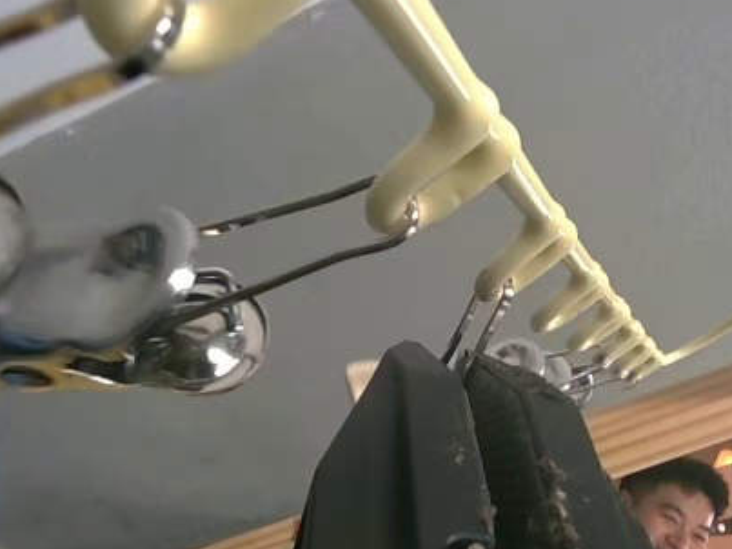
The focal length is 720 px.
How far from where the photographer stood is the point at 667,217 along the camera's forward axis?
582 millimetres

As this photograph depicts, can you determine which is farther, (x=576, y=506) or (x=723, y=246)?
(x=723, y=246)

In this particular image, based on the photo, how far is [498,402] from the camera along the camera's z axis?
80 millimetres

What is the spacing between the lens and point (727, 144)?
579 mm

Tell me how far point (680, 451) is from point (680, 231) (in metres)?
0.18

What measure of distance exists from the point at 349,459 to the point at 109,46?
0.05 m

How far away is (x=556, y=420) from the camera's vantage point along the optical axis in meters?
0.08

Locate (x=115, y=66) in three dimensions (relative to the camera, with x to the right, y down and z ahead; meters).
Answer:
(-0.026, -0.022, 0.078)

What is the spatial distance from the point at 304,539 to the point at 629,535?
0.03 meters

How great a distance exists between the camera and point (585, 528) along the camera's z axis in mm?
62

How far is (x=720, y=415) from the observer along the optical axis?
1.715 feet

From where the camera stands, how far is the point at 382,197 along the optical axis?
0.367 feet

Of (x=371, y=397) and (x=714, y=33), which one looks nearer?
(x=371, y=397)

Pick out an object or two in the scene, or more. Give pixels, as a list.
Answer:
- person (680, 499)

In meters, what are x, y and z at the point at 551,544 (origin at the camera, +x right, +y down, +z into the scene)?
(0.016, 0.024, 0.061)

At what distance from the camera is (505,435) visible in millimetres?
74

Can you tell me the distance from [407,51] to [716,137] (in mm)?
572
